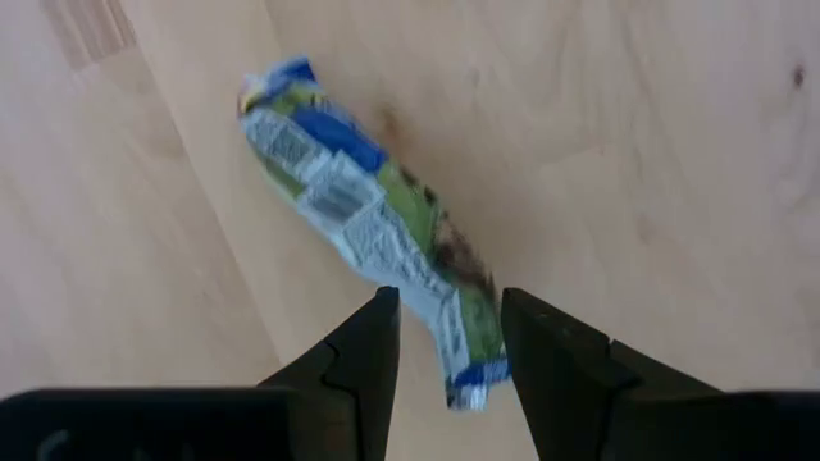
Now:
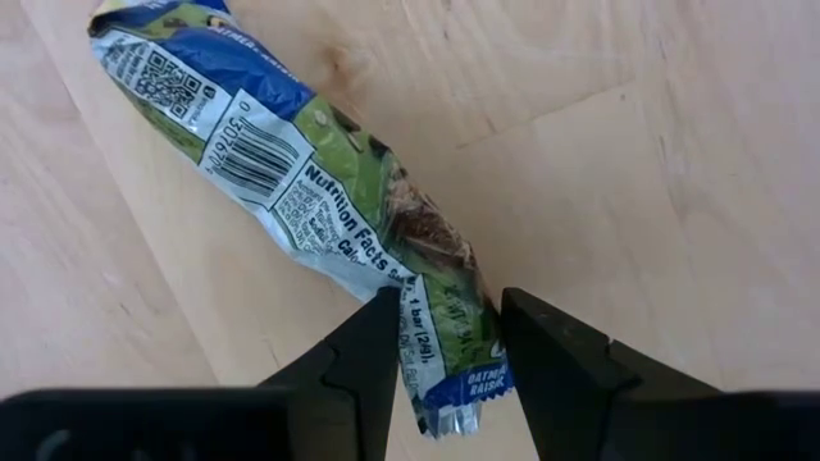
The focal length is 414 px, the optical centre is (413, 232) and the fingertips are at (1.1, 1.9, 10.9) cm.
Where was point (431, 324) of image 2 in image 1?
[462, 325]
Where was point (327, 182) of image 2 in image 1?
[391, 217]
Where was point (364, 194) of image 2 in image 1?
[418, 227]
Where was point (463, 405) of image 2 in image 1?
[478, 385]
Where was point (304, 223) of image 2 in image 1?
[369, 245]
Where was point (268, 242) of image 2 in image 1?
[334, 256]
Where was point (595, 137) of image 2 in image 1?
[581, 179]
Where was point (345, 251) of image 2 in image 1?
[400, 268]
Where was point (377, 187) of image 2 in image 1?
[427, 223]
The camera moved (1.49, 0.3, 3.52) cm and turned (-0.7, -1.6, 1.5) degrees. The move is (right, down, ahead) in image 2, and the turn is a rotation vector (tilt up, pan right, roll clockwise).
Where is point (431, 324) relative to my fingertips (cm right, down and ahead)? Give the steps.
Match in image 1: (462, 325)
Lens distortion: small
With the camera's turn undone = (462, 325) rotated by (0.7, 1.6, -1.5) degrees = (476, 319)
Parallax in x = 476 - 431 = 45 px
Pixels from centre = 476 - 413 = 63 px
Depth = (focal length · move right - pixels from centre · move ahead) / parallax = (414 · 1.49 - 63 · 3.52) / 45 = (616.86 - 221.76) / 45 = 395.1 / 45 = 8.8 cm
Right of the camera = (x - centre x) · depth / focal length = (431 - 413) · 8.8 / 414 = 0.4 cm
Down from the camera = (y - centre y) · depth / focal length = (324 - 232) · 8.8 / 414 = 2.0 cm
From the fingertips = (right, down, depth) - fingertips = (0.4, 2.0, 8.8) - (1.1, 1.9, 10.9) = (-0.7, 0.1, -2.1) cm
Between the fingers? yes
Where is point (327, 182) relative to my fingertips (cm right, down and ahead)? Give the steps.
Match in image 1: (391, 217)
Lens distortion: small
With the camera's turn undone = (391, 217) rotated by (0.7, 1.6, -1.5) degrees = (402, 212)
Parallax in x = 402 - 327 = 75 px
Pixels from centre = 402 - 413 = -11 px
Depth = (focal length · move right - pixels from centre · move ahead) / parallax = (414 · 1.49 - (-11) · 3.52) / 75 = (616.86 - (-38.72)) / 75 = 655.58 / 75 = 8.7 cm
Right of the camera = (x - centre x) · depth / focal length = (327 - 413) · 8.7 / 414 = -1.8 cm
Down from the camera = (y - centre y) · depth / focal length = (182 - 232) · 8.7 / 414 = -1.1 cm
From the fingertips = (right, down, depth) - fingertips = (-1.8, -1.1, 8.7) - (1.1, 1.9, 10.9) = (-2.9, -3.0, -2.2) cm
Between the fingers? no
